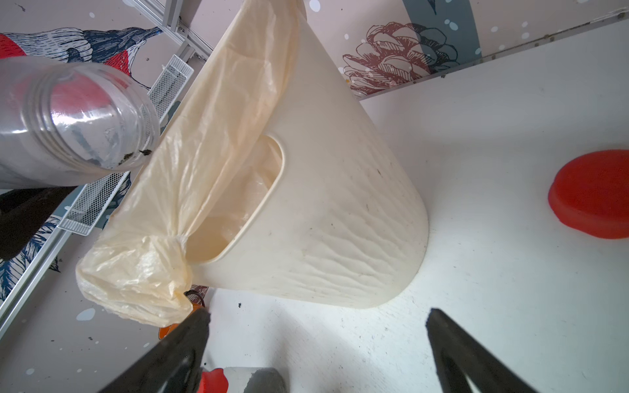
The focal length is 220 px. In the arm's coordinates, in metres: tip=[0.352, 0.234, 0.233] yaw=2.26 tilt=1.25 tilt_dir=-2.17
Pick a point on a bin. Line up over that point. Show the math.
Bin: at (323, 204)
Spot straight below the gripper: (457, 361)
Error right in the picture ≈ -0.010 m
Error up in the picture ≈ 0.074 m
Picture right, in the arm's axes = (cos(yaw), sin(yaw)) = (cos(2.26), sin(2.26)) = (-0.636, 0.772)
Picture up, in the arm's axes = (-sin(yaw), cos(yaw)) = (-0.772, -0.636)
Move = error right × picture right + error up × picture up = -0.010 × (-0.636, 0.772) + 0.074 × (-0.772, -0.636) = (-0.051, -0.055) m
Target = tip + move = (0.352, 0.234) + (-0.051, -0.055) = (0.301, 0.179) m
Length of the move = √((-0.051)² + (-0.055)²) = 0.075 m
Lined up before moving (within 0.02 m)? 0.075 ≥ 0.02, so no
